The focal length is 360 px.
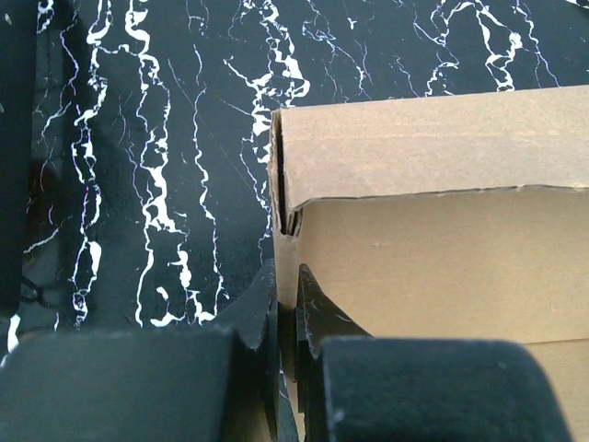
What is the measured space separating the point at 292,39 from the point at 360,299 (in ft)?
0.923

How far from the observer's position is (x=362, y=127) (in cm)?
11.2

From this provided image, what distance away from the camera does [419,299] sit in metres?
0.185

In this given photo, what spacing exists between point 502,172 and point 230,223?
21.8 cm

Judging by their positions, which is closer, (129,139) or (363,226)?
(363,226)

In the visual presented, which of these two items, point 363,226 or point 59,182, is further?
point 59,182

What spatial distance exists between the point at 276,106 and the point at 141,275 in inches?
7.25

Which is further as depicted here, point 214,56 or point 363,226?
point 214,56

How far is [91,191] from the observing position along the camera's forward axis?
0.973 feet

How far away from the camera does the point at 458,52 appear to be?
0.341 m

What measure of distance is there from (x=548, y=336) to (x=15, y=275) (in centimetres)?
34.3

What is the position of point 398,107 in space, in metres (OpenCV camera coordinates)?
(0.035, -0.040, 0.122)

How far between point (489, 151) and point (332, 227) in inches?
3.11

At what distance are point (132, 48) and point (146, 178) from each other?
6.04 inches

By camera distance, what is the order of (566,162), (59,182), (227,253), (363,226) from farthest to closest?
(59,182) → (227,253) → (363,226) → (566,162)

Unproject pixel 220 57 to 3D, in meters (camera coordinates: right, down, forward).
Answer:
(-0.073, -0.162, 0.348)

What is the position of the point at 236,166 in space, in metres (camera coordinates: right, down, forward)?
(-0.050, -0.049, 0.301)

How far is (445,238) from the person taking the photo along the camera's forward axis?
166 mm

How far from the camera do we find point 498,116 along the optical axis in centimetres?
11.2

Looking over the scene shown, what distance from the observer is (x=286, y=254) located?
0.098 meters

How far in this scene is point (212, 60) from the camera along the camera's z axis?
1.136ft

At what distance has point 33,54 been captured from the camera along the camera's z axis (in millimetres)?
321

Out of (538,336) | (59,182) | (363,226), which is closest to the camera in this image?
(363,226)
